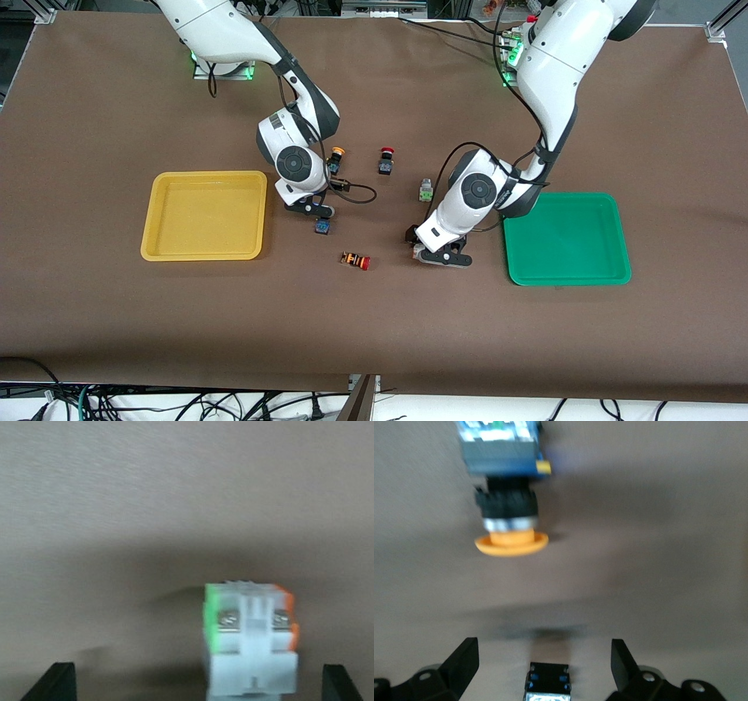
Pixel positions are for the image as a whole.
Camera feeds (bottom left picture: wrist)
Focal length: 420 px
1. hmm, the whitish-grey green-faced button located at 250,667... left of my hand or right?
right
